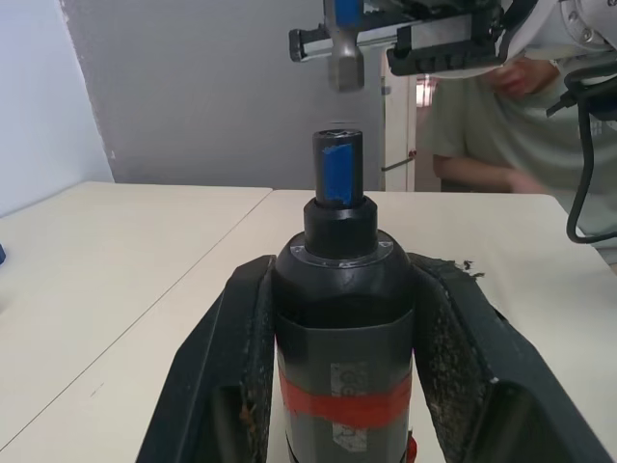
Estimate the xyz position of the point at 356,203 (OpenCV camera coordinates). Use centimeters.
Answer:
(0.9, -0.7, 8.1)

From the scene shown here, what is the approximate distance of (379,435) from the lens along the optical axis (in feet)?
0.298

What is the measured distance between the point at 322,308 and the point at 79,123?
2.680 ft

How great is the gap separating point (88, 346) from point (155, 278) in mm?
99

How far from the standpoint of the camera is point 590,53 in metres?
0.197

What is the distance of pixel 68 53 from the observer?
2.273 feet

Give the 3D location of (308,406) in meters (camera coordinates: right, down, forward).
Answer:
(-0.001, 0.040, 0.090)

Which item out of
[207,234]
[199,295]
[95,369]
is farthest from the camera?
[207,234]

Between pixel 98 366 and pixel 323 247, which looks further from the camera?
pixel 98 366

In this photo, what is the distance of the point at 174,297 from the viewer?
0.338 meters

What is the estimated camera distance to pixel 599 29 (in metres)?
0.179

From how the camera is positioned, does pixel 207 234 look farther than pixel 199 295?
Yes

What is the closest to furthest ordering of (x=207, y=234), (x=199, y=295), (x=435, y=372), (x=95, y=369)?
(x=435, y=372)
(x=95, y=369)
(x=199, y=295)
(x=207, y=234)

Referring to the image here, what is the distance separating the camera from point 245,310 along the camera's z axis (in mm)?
71

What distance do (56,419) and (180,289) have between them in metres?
0.142

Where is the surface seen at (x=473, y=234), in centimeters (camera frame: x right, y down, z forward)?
(17.1, -0.1, 40.3)

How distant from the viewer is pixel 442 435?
0.249 ft

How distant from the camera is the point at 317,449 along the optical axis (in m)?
0.094

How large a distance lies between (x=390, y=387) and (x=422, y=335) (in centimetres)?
1.4

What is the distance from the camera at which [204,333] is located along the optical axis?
68 millimetres

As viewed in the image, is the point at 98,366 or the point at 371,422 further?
the point at 98,366

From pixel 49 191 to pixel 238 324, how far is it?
0.761m
